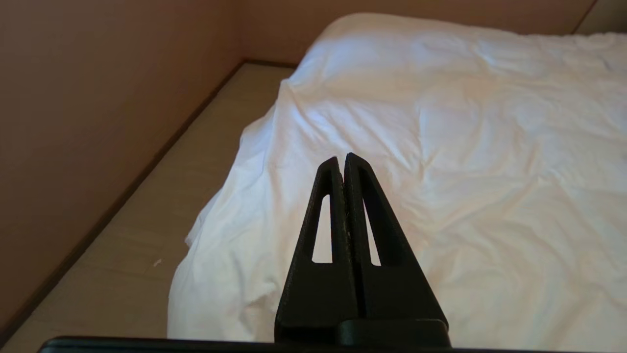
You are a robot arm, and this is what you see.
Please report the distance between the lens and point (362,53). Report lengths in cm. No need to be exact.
Depth: 121 cm.
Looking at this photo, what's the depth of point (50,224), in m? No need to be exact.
1.05 m or so.
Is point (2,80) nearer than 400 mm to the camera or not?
No.
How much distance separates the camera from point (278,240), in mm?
518 mm or so.
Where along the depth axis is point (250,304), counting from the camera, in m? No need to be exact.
I'd estimate 0.48 m.
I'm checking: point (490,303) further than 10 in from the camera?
Yes.
